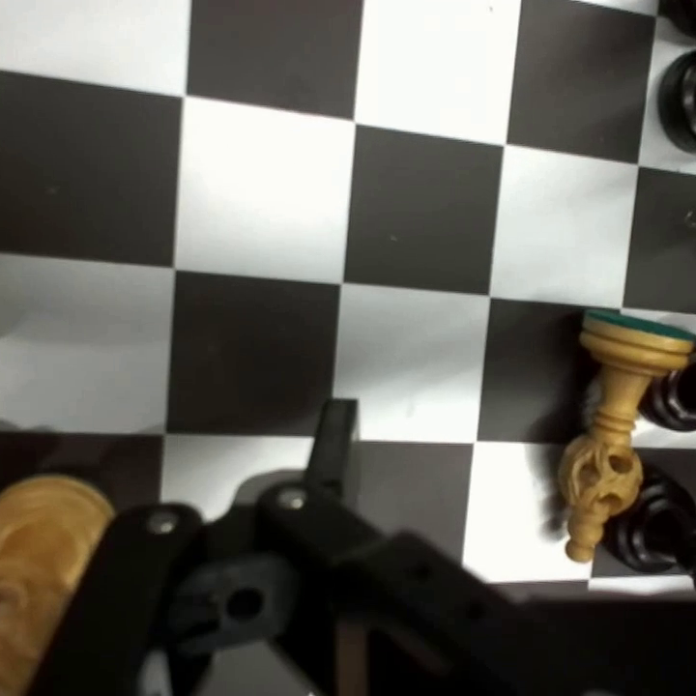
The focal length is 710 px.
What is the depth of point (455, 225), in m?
0.183
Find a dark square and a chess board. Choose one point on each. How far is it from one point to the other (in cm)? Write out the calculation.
Dark square: at (82, 167), depth ≈ 15.8 cm
Chess board: at (310, 201), depth ≈ 17.2 cm
Difference across the image ≈ 4.9 cm
Depth difference = 17.2 - 15.8 = 1.4 cm
Total distance = √(difference across the image² + depth difference²) = √(4.9² + 1.4²) = 5.1 cm
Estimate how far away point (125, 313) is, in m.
0.164
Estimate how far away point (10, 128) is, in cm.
15.3
